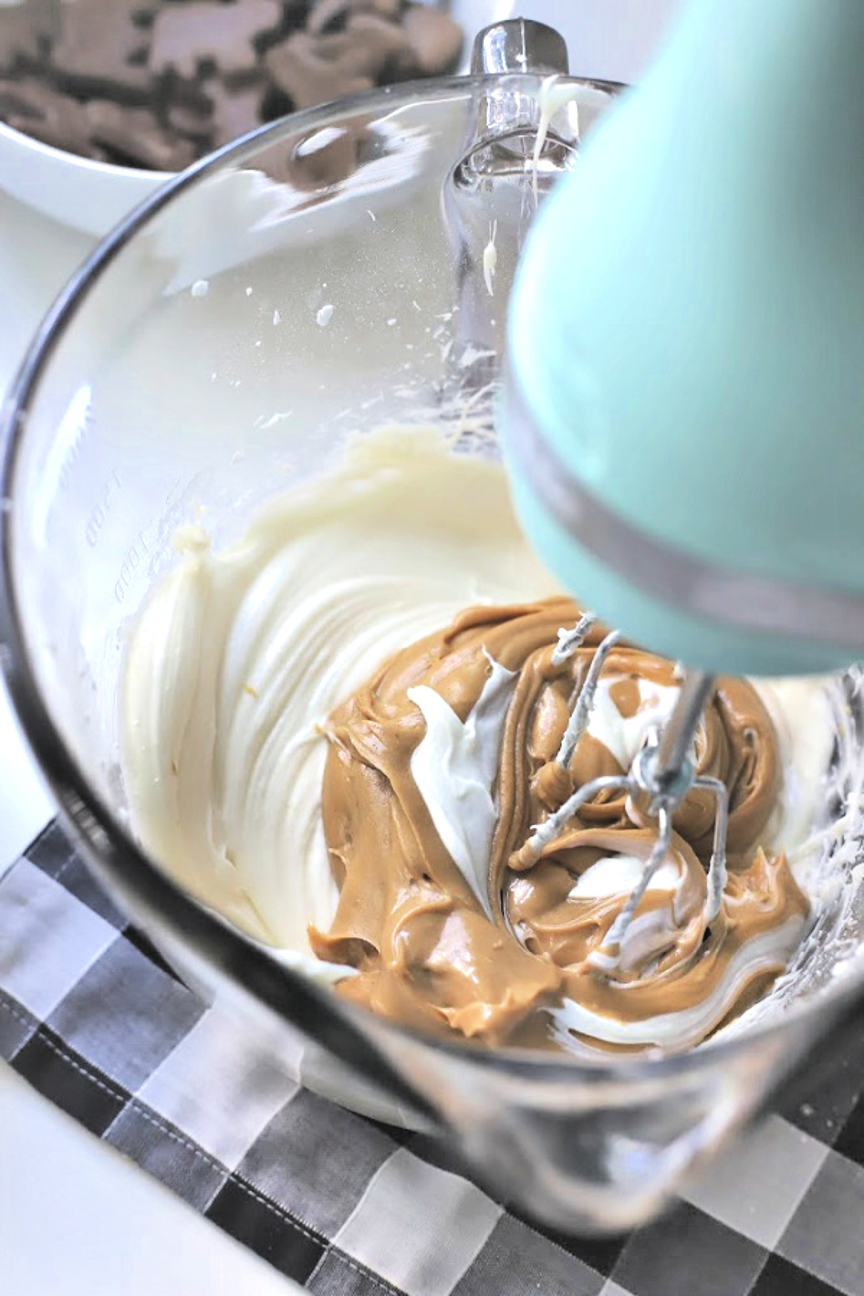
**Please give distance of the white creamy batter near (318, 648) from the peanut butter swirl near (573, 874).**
8.4 cm

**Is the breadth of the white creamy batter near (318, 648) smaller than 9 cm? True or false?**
False

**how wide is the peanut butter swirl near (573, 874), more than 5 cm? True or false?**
True

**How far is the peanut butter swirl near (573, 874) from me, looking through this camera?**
41.9 cm

